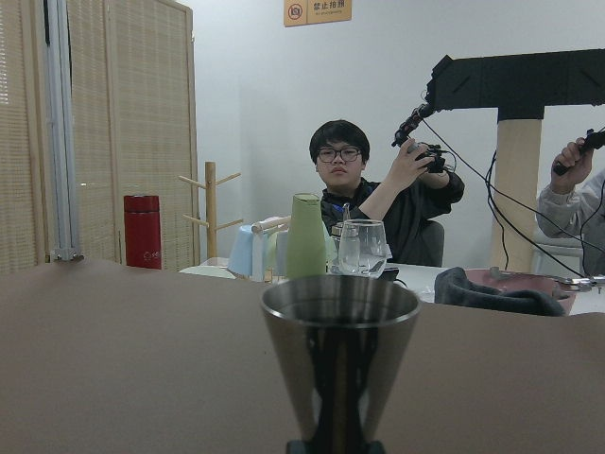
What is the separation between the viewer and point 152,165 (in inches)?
70.03

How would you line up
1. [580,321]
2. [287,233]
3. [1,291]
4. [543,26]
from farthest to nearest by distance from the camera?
[543,26] → [287,233] → [1,291] → [580,321]

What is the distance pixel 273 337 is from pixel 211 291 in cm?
52.6

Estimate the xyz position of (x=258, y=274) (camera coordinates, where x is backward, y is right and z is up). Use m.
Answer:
(-0.812, -0.082, -0.084)

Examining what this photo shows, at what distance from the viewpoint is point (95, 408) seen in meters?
0.329

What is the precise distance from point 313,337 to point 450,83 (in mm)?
1119

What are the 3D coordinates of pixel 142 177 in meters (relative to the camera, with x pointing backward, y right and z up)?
(-1.736, -0.635, 0.206)

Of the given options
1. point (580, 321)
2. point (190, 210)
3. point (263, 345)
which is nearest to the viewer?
point (263, 345)

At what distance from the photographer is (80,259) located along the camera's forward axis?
81.8 centimetres

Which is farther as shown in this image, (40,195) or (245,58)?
(245,58)

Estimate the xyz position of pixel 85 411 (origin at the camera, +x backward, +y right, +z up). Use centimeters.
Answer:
(-32.4, -16.1, -13.5)

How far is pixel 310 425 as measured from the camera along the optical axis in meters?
0.129

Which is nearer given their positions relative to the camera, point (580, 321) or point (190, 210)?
point (580, 321)

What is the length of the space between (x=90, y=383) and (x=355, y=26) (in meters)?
2.431

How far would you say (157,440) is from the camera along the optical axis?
0.960 ft

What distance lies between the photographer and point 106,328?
486 mm

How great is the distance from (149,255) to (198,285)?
20.6 cm

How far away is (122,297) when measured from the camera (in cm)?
59.9

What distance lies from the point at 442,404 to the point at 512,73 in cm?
93.9

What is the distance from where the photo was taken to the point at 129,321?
0.510 m

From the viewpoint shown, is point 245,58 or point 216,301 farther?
point 245,58

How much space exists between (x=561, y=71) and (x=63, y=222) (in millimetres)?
1100

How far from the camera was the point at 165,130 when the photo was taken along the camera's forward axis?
5.984ft
